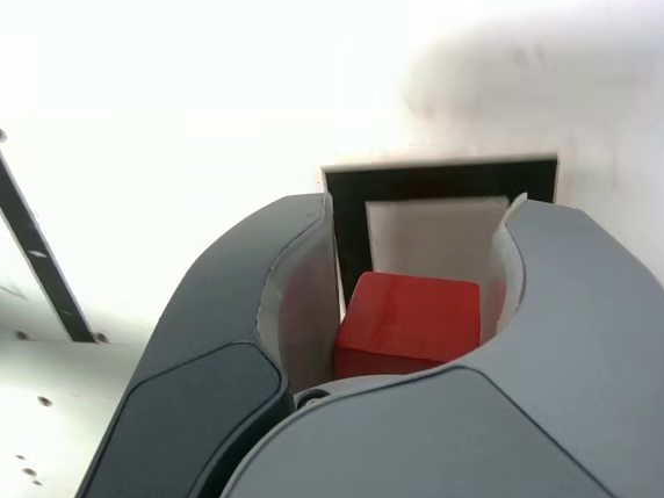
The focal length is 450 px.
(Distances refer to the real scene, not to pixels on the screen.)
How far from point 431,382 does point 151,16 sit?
0.187 metres

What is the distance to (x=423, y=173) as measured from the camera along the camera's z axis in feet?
0.639

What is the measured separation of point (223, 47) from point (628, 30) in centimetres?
15.0

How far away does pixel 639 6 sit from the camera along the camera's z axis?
150 mm

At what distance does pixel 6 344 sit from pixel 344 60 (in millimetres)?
306

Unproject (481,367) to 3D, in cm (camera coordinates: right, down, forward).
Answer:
(2.0, 1.6, 6.2)

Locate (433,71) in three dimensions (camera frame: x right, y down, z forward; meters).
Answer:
(0.039, -0.068, 0.173)

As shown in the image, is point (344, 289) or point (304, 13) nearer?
point (304, 13)

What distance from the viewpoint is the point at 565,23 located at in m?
0.156

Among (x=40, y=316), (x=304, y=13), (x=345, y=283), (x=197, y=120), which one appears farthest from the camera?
(x=40, y=316)

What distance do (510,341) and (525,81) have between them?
0.136m

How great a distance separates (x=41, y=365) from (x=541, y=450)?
358 mm

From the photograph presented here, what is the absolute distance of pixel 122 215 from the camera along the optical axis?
0.237 m

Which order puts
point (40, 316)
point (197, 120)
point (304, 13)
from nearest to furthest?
point (304, 13) < point (197, 120) < point (40, 316)

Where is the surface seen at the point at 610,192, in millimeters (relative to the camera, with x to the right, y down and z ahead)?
(113, -23, 183)

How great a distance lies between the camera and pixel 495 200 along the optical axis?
0.194 m

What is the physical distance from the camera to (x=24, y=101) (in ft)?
0.702

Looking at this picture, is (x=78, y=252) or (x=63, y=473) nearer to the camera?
(x=78, y=252)

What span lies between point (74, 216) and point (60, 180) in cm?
2.1

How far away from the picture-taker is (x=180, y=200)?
22.6cm

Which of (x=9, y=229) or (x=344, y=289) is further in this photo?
(x=9, y=229)

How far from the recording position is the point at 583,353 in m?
0.063

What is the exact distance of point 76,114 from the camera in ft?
0.697
